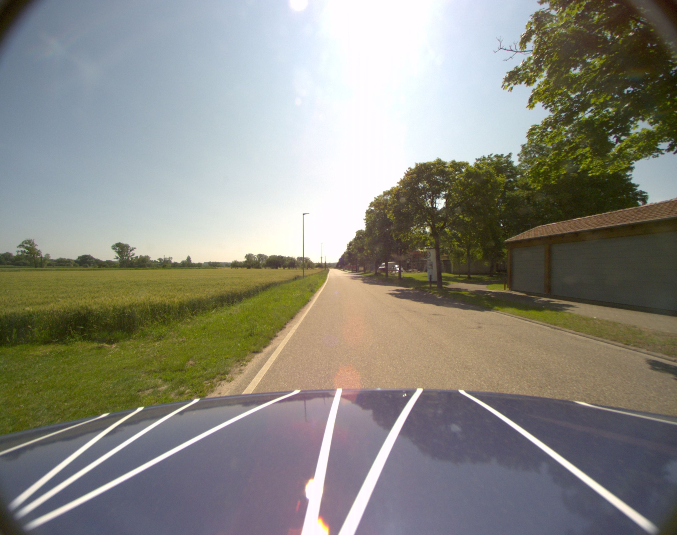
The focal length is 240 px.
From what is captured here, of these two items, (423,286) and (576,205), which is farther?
(576,205)

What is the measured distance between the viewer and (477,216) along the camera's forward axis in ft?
45.1

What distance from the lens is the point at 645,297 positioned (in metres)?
8.47

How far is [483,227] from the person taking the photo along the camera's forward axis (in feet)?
45.0

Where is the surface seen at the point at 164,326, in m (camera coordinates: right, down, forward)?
(-4.46, 1.42, 6.04)

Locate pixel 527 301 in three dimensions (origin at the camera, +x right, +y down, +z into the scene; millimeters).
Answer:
(9175, 1520, 11607)

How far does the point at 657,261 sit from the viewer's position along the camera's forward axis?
817cm

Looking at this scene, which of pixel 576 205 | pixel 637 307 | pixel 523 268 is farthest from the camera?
pixel 576 205

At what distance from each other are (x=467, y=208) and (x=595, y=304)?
23.4ft

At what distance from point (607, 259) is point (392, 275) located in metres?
30.7

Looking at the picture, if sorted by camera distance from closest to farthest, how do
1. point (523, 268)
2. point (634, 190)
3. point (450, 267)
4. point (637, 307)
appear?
point (637, 307) < point (523, 268) < point (634, 190) < point (450, 267)

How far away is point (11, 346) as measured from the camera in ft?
16.7

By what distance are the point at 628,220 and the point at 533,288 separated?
4.85m

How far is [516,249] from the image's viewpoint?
578 inches

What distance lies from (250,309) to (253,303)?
1.84 meters

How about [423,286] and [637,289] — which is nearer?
[637,289]

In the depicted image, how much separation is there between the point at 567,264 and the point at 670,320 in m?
4.58

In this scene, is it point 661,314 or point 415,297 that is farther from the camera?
point 415,297

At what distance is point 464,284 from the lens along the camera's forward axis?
21.4m

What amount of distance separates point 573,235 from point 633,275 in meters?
2.62

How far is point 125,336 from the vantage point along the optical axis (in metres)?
5.49

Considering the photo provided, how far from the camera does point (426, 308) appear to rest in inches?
378

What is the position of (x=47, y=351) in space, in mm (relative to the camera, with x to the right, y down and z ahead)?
(-6222, 1724, 5056)
